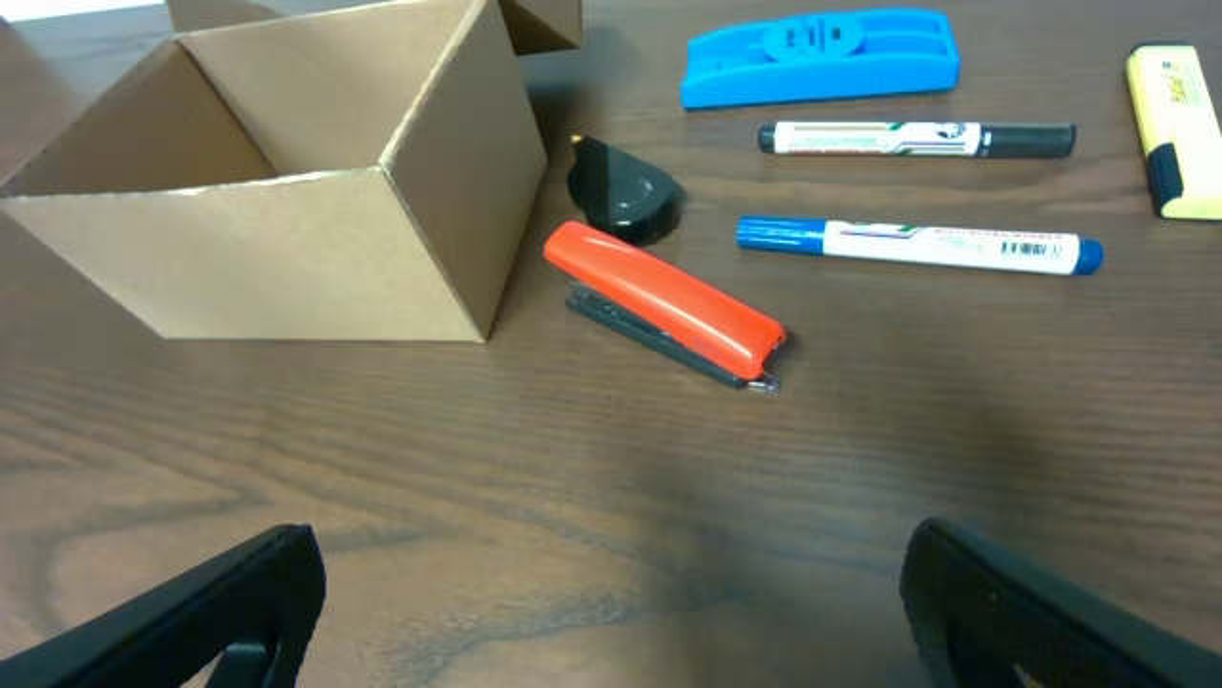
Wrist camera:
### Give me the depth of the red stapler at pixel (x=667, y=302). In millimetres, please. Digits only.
234

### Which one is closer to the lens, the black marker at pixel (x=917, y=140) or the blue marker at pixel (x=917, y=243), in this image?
blue marker

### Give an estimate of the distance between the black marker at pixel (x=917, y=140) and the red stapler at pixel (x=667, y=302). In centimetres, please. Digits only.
16.0

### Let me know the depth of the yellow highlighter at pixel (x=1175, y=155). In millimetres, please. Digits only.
254

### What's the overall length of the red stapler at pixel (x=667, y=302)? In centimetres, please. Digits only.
10.1

